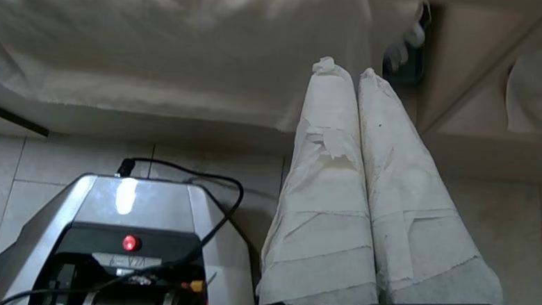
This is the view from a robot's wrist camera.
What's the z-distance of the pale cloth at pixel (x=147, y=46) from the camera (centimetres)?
71.3cm, roughly.
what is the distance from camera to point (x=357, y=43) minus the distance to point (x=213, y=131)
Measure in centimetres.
That's about -29.5cm.
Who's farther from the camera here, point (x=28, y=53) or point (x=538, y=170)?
That would be point (x=538, y=170).
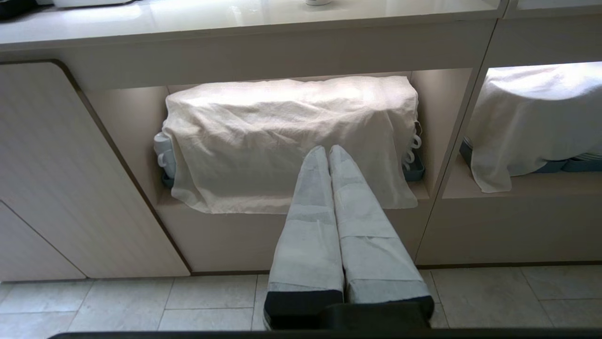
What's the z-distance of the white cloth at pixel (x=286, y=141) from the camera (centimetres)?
85.3cm, roughly.
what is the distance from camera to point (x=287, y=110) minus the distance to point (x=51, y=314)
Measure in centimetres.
That's about -23.3cm.
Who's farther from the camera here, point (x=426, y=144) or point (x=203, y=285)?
That would be point (x=203, y=285).
